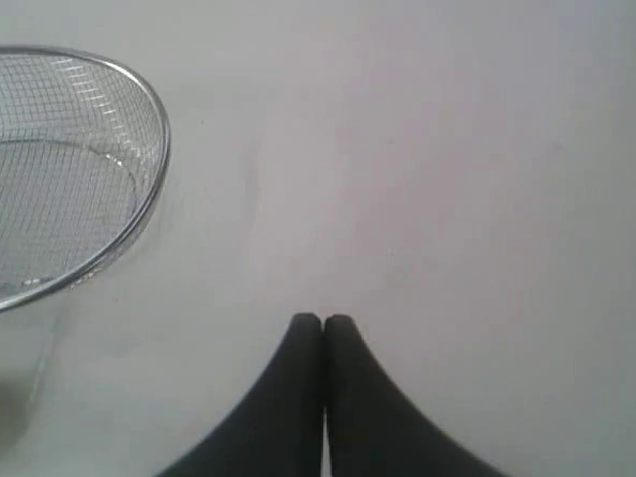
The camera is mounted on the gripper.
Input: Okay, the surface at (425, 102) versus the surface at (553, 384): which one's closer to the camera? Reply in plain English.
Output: Of the surface at (425, 102) and the surface at (553, 384), the one in front from the camera's view is the surface at (553, 384).
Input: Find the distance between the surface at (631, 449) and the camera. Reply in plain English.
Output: From where the picture was taken, the surface at (631, 449) is about 0.282 m away.
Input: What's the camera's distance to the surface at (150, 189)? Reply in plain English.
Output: The distance from the camera to the surface at (150, 189) is 0.315 m.
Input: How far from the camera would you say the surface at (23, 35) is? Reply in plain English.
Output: The distance from the camera to the surface at (23, 35) is 0.489 m.
